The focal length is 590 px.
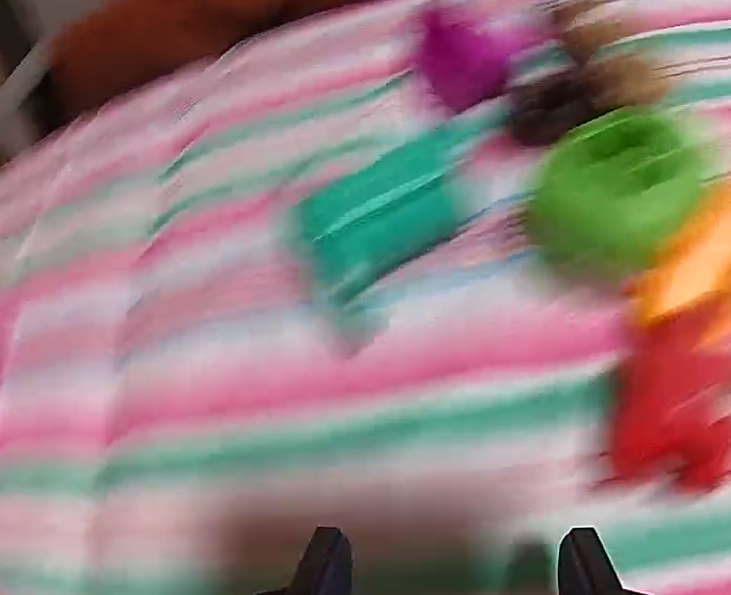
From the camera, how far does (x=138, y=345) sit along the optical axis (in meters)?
0.253

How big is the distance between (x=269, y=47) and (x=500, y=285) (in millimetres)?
274

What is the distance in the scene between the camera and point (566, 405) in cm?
16.4

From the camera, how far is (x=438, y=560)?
0.150 m

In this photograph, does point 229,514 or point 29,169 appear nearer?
point 229,514

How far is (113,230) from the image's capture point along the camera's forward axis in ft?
1.048

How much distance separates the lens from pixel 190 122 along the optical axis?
1.169 ft

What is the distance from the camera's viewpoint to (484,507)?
0.154 metres

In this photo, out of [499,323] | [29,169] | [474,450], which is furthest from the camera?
[29,169]

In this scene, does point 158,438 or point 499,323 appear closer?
point 499,323

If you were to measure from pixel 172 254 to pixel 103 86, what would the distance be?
0.834 ft

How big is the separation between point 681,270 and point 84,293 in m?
0.282

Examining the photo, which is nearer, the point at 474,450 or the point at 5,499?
the point at 474,450

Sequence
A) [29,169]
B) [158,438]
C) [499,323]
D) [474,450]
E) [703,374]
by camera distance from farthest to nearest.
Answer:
1. [29,169]
2. [158,438]
3. [499,323]
4. [474,450]
5. [703,374]

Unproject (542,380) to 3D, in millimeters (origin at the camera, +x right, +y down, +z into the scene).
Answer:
(53, 25, 171)

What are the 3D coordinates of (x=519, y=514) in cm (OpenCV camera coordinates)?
(4.1, 5.9, 14.9)

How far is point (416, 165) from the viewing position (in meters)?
0.200

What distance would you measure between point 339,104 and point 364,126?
0.031m

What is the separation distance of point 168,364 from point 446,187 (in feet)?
0.428

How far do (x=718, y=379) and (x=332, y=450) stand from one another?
4.59 inches

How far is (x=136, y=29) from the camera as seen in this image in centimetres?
41.4

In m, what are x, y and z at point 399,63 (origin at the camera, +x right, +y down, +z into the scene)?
(0.015, -0.128, 0.304)

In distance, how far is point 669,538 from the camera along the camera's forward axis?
13.0cm
